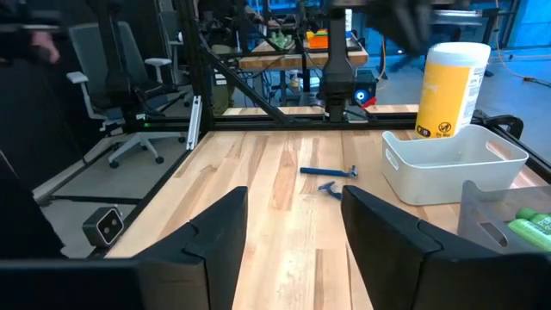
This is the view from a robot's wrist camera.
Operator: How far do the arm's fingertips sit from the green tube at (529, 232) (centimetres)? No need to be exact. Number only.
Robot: 42
